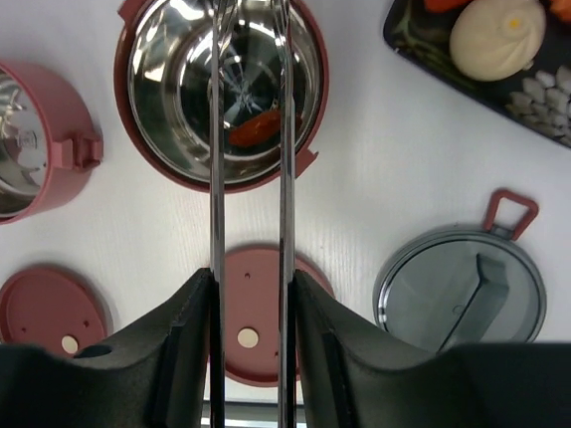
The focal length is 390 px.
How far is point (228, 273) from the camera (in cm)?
38.2
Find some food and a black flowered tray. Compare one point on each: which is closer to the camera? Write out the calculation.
Food: at (496, 37), depth ≈ 25.9 cm
Black flowered tray: at (534, 97), depth ≈ 29.3 cm
Comparison: 25.9 < 29.3
Closer to the camera: food
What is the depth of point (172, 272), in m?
0.399
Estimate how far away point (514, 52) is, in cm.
26.2
